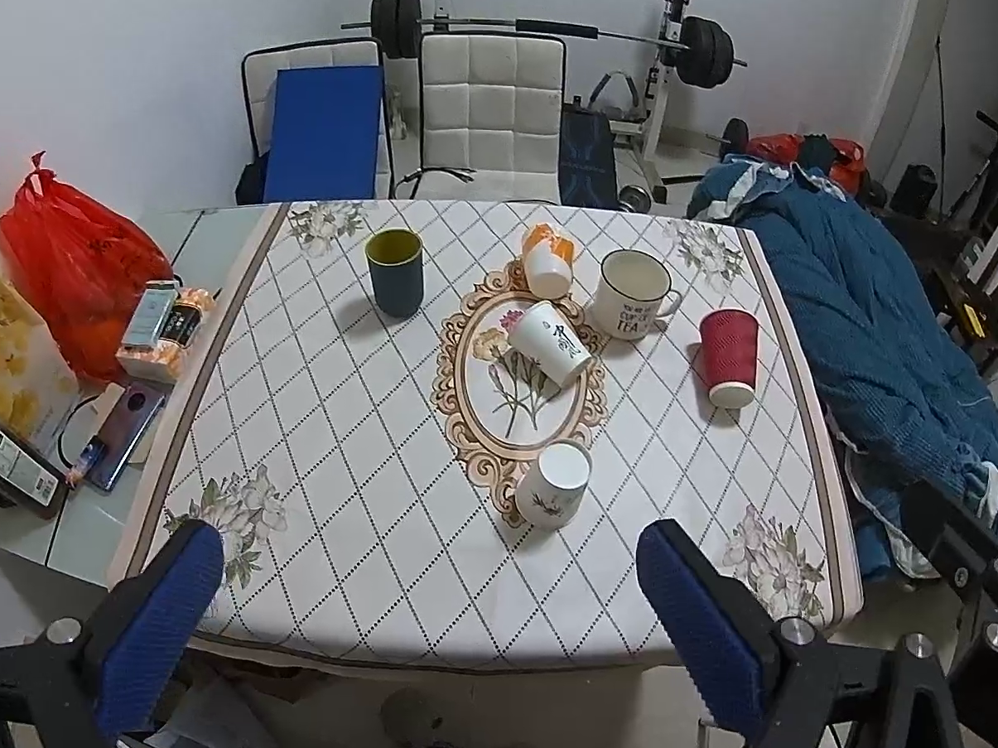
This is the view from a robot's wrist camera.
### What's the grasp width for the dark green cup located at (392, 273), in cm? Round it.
7 cm

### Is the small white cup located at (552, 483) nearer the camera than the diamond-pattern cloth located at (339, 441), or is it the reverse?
the small white cup

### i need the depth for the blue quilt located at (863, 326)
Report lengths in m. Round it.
1.05 m

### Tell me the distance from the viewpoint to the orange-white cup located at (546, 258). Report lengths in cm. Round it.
65 cm

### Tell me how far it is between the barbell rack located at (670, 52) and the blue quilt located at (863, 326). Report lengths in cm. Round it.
141 cm

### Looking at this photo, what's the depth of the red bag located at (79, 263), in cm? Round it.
57 cm

